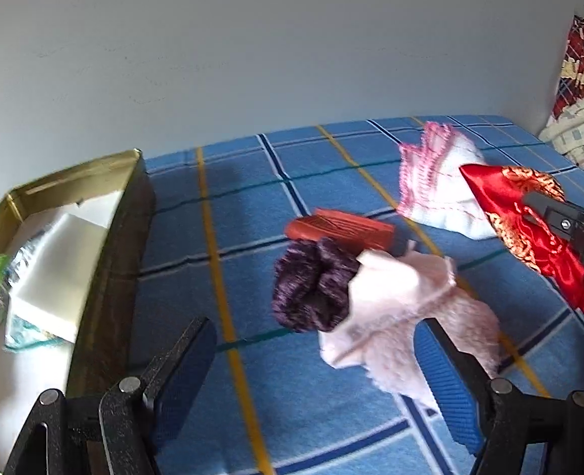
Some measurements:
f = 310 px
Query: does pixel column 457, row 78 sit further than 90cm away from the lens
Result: no
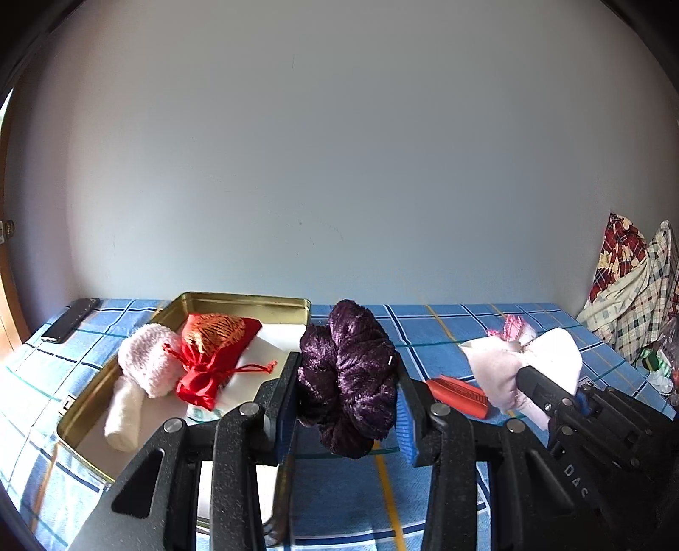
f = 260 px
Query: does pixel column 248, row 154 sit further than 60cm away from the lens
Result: no
